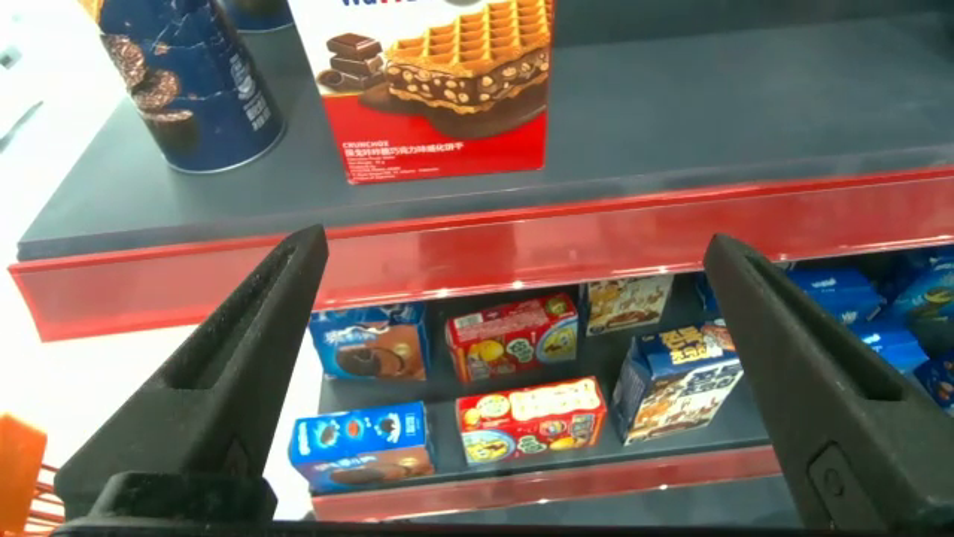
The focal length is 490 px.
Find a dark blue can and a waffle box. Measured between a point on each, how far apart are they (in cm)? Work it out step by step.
Dark blue can: pixel (203, 102), depth: about 22.6 cm
Waffle box: pixel (433, 66), depth: about 19.2 cm
Offset in the image plane: about 11.1 cm
Depth offset = 22.6 - 19.2 = 3.4 cm
Straight-line distance = sqrt(offset in the image plane^2 + depth offset^2) = sqrt(11.1^2 + 3.4^2) = 11.6 cm
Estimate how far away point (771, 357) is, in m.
0.098
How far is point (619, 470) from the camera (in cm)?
52.6
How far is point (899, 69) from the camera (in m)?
0.271
